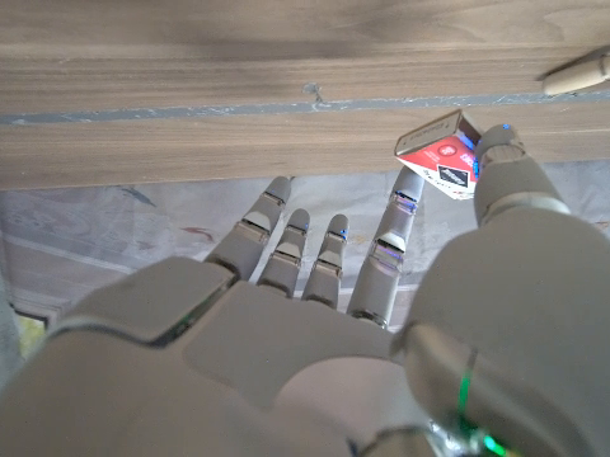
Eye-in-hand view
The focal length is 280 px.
[request] Depth reading at the spot at (x=258, y=113)? Answer in a sentence.
[reply] Its depth is about 10.9 inches.
[request] Depth reading at the spot at (x=127, y=131)? Answer in a sentence.
[reply] Its depth is about 12.2 inches.
[request] Depth reading at the spot at (x=398, y=125)? Answer in a sentence.
[reply] Its depth is about 12.3 inches.
[request] Depth reading at the spot at (x=253, y=34)? Answer in a sentence.
[reply] Its depth is about 7.0 inches.
